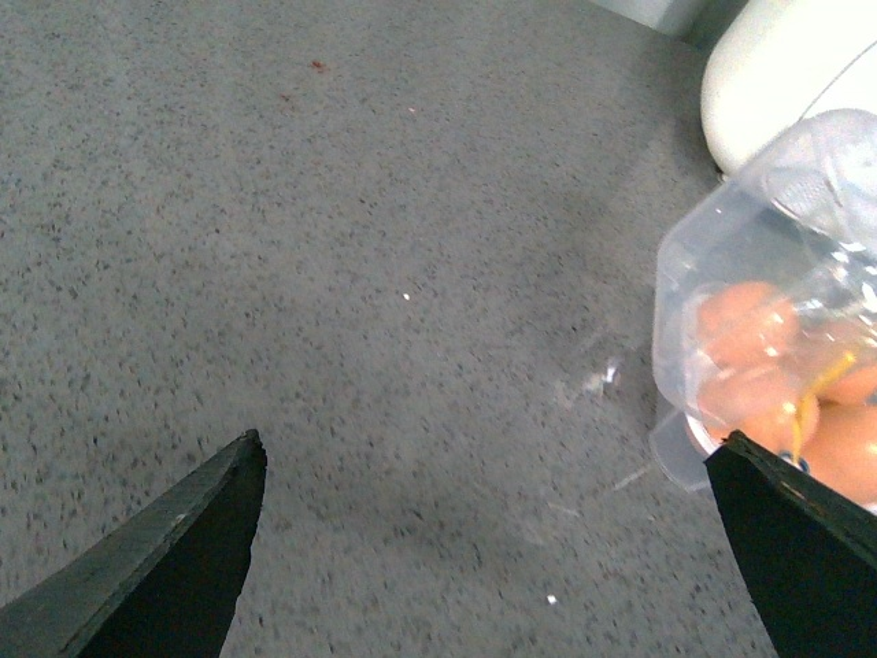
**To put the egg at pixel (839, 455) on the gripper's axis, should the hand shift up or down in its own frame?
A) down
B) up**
A

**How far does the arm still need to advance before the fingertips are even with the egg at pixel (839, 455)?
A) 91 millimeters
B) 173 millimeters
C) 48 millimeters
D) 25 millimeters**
A

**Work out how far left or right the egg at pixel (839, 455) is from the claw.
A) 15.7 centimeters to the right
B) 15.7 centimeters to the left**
A

